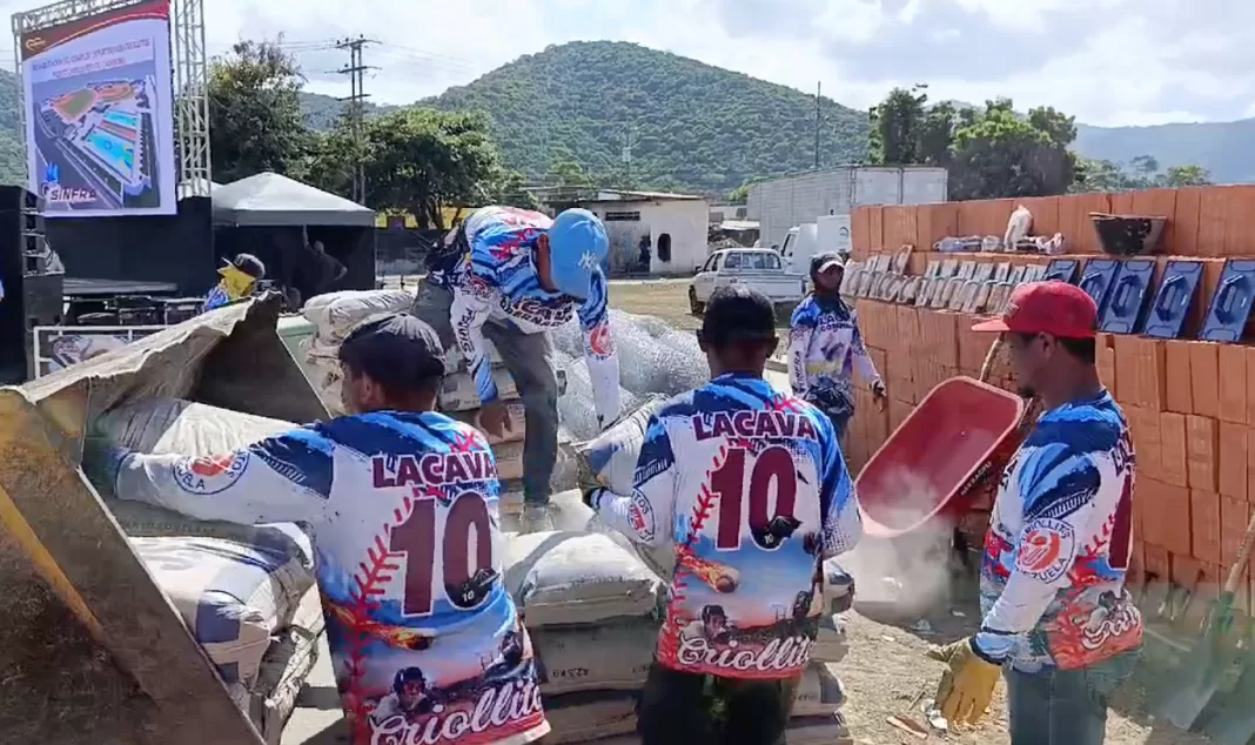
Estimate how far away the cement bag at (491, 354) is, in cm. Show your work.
Edge pixels: (446, 362), (500, 355)
Real size ≈ 25.5 cm
Size in pixels = √((500 - 446)² + (362 - 355)²) = 54 px
Focal length ≈ 1170 px
Depth = focal length × real size / size in pixels = 1170 × 25.5 / 54 = 552.5 cm
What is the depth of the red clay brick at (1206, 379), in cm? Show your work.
Edge pixels: (1204, 342), (1205, 416)
Real size ≈ 29.5 cm
Size in pixels = √((1205 - 1204)² + (416 - 342)²) = 74 px
Depth = focal length × real size / size in pixels = 1170 × 29.5 / 74 = 466.4 cm
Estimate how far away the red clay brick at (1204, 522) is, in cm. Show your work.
Edge pixels: (1205, 491), (1207, 562)
Real size ≈ 28.4 cm
Size in pixels = √((1207 - 1205)² + (562 - 491)²) = 71 px
Depth = focal length × real size / size in pixels = 1170 × 28.4 / 71 = 468.0 cm
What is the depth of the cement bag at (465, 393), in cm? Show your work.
Edge pixels: (439, 396), (516, 385)
Real size ≈ 36.4 cm
Size in pixels = √((516 - 439)² + (396 - 385)²) = 78 px
Depth = focal length × real size / size in pixels = 1170 × 36.4 / 78 = 546.0 cm
